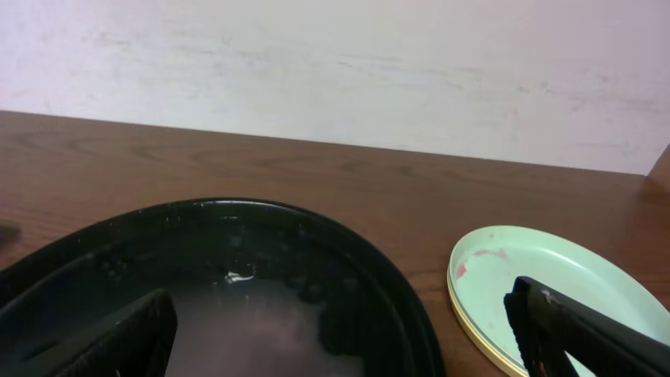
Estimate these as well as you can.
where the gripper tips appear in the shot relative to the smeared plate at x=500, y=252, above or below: below
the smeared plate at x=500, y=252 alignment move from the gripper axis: right: 183 mm, down: 148 mm
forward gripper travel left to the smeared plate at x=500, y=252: 236 mm
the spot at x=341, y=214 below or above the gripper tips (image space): above
